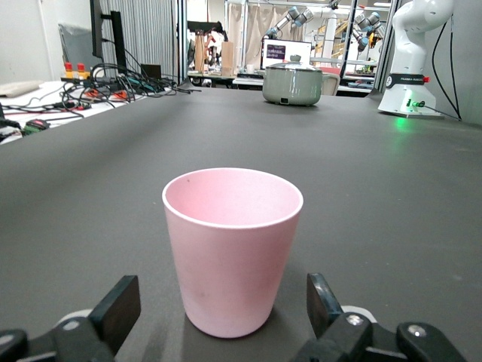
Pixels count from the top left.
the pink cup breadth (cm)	6.2
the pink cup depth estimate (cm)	19.3
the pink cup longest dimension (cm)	9.8
